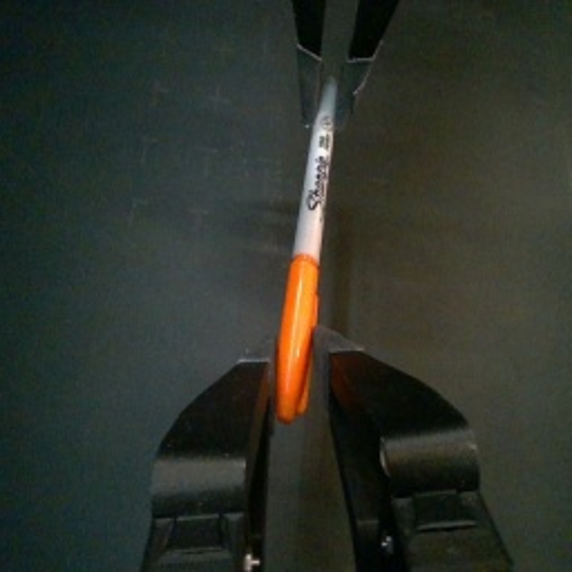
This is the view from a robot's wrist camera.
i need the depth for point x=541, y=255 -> 276 mm.
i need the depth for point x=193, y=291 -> 255 mm.
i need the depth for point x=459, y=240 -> 275 mm.
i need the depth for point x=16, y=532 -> 216 mm.
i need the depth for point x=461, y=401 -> 248 mm.
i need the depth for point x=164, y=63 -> 297 mm.
